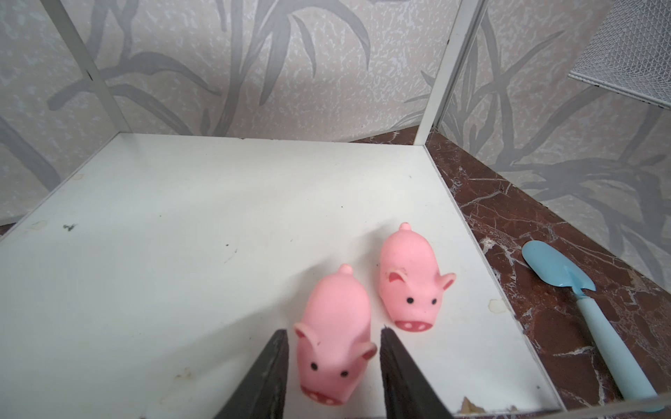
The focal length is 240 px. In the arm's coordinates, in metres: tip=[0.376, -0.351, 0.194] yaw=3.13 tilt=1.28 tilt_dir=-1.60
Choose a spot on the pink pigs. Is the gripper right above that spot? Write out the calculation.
Pink pigs: pixel (336, 326)
Going straight down, the gripper lands at: (332, 344)
Gap right in the picture: about 0.002 m
Gap up in the picture: about 0.004 m
Picture right, in the arm's axes = (cos(yaw), sin(yaw)) = (cos(3.13), sin(3.13)) = (-1.000, 0.012)
Picture up, in the arm's axes = (-sin(yaw), cos(yaw)) = (-0.012, -1.000)
Move = gap right * picture right + gap up * picture up = 0.002 * (-1.000, 0.012) + 0.004 * (-0.012, -1.000) = (-0.002, -0.004) m
Target = tip + move = (0.376, -0.351) + (-0.002, -0.004) = (0.374, -0.355) m
Length of the move = sqrt((-0.002)^2 + (-0.004)^2) = 0.004 m
Lined up (within 0.02 m)? 0.004 < 0.02, so yes
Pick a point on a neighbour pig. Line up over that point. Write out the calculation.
Neighbour pig: pixel (410, 286)
Going straight down, the gripper lands at: (332, 344)
Gap right in the picture: about 0.037 m
Gap up in the picture: about 0.022 m
Picture right, in the arm's axes = (cos(yaw), sin(yaw)) = (cos(3.13), sin(3.13)) = (-1.000, 0.012)
Picture up, in the arm's axes = (-sin(yaw), cos(yaw)) = (-0.012, -1.000)
Move = gap right * picture right + gap up * picture up = 0.037 * (-1.000, 0.012) + 0.022 * (-0.012, -1.000) = (-0.037, -0.022) m
Target = tip + move = (0.376, -0.351) + (-0.037, -0.022) = (0.339, -0.373) m
Length of the move = sqrt((-0.037)^2 + (-0.022)^2) = 0.043 m
Lined up already (within 0.02 m)? 0.043 >= 0.02, so no
